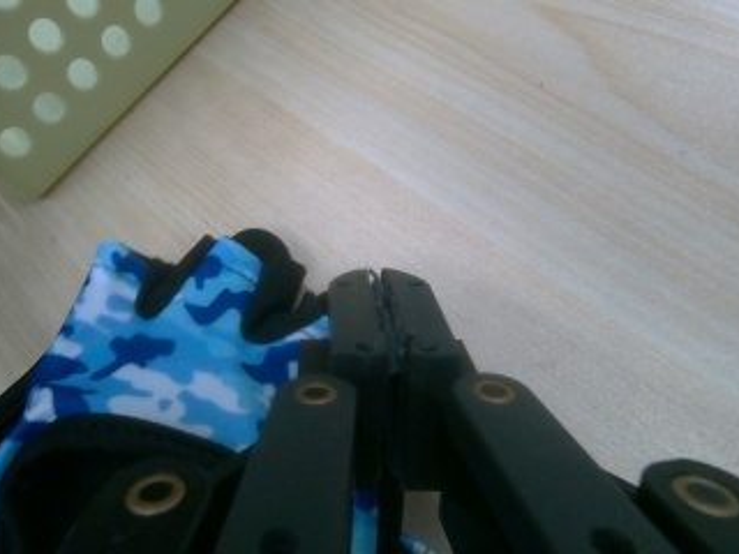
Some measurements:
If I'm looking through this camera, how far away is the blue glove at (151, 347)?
9.0 cm
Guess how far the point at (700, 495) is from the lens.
5.7 cm
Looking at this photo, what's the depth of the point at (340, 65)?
16.1 cm
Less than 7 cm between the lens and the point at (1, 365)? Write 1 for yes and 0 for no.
0
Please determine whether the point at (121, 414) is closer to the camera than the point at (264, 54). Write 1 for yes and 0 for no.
1
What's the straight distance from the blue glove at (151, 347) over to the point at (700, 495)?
8.3 cm
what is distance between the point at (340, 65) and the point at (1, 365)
14.2 cm
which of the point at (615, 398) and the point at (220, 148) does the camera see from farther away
the point at (220, 148)
